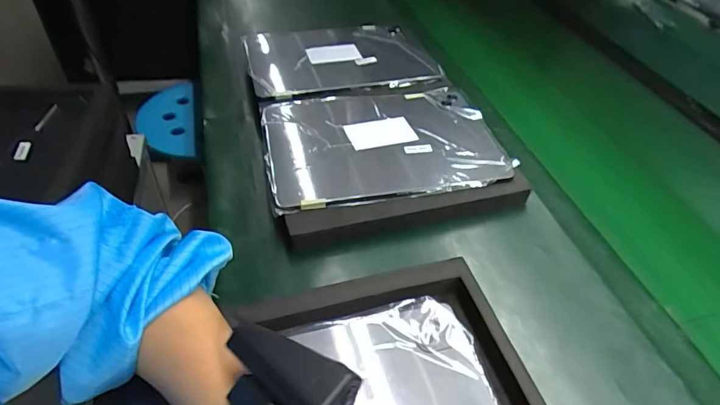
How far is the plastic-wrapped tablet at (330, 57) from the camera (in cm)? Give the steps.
Edge pixels: (249, 72), (433, 59)
Physical span ≈ 27.3 cm
Apparent span = √((433 - 249)² + (72 - 59)²) = 184 px
Focal length ≈ 440 px
Distance from the camera = focal length × physical span / apparent span = 440 × 27.3 / 184 = 65.3 cm
